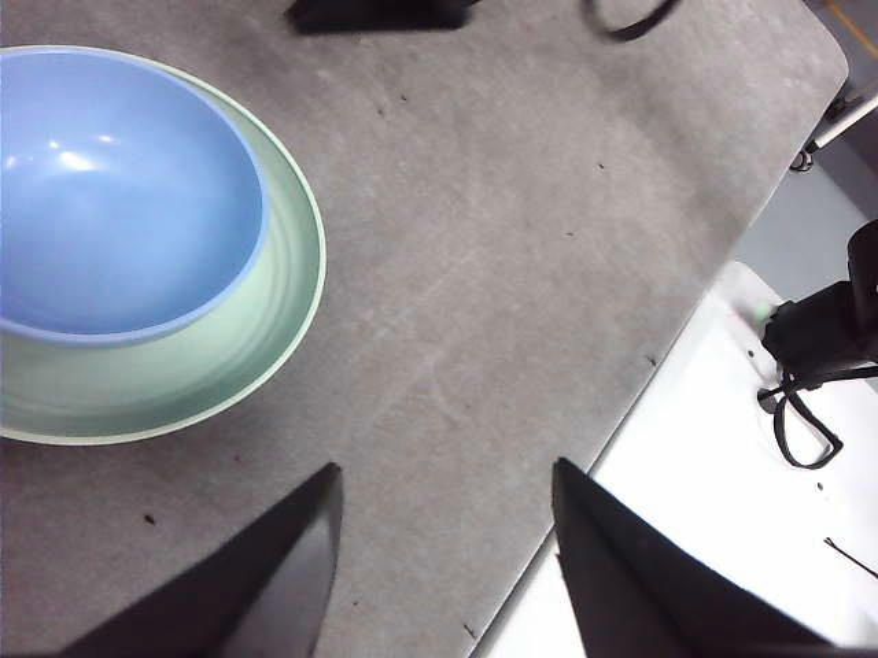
How far is the green plate at x=74, y=396 from the end of the gripper fingers? Give it in mm.
200 mm
To grab the blue bowl at x=135, y=202, do I steer left or right?
left
In the gripper's frame of reference, is the blue bowl at x=135, y=202 up or down from the jaws' axis, and how much? Give it in mm.
up by 25 mm
